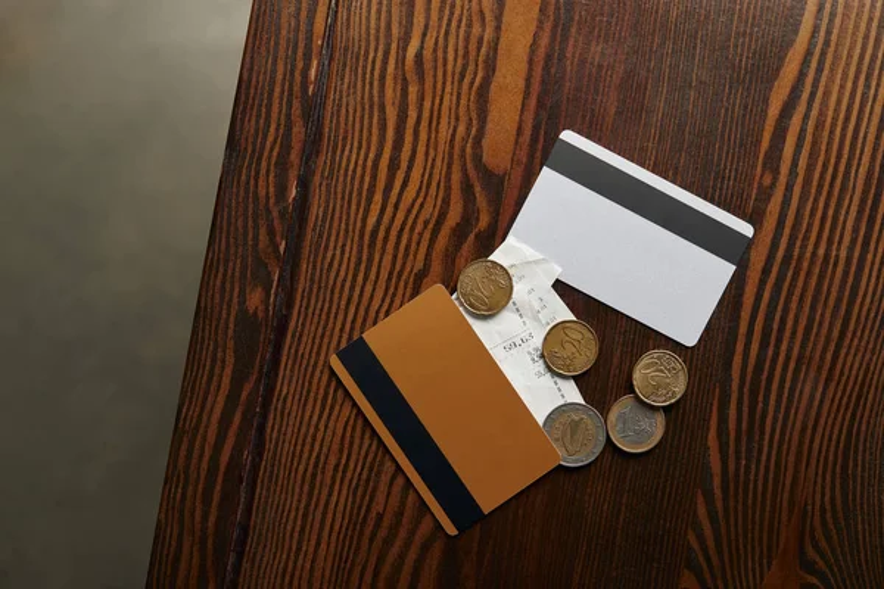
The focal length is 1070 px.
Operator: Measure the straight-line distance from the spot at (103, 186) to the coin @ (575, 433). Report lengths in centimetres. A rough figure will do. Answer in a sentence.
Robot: The spot at (103, 186) and the coin @ (575, 433) are 26 cm apart.
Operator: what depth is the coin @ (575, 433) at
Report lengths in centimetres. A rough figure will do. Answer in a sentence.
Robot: The z-distance from the camera to the coin @ (575, 433) is 42 cm.
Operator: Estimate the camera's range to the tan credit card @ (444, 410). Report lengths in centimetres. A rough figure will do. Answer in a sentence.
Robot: The tan credit card @ (444, 410) is at a depth of 42 cm.
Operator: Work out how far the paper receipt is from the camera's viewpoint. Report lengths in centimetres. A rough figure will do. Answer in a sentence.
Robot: The distance from the camera to the paper receipt is 43 cm.
